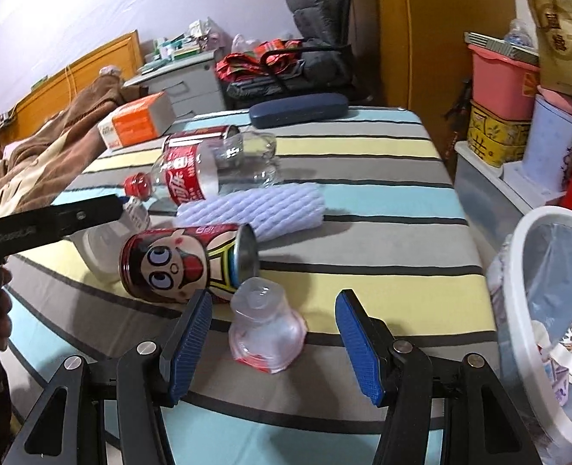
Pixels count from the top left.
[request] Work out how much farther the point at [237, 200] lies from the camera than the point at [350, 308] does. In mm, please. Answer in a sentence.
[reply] The point at [237, 200] is farther by 91mm.
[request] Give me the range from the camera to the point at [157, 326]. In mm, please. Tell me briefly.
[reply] 160mm.
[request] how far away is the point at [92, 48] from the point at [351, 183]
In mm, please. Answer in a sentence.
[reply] The distance is about 1709mm.
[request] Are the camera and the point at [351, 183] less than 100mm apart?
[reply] no
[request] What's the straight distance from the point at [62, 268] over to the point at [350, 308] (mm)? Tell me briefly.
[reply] Around 292mm, point to point.
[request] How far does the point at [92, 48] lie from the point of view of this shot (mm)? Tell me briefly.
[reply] 942mm from the camera.
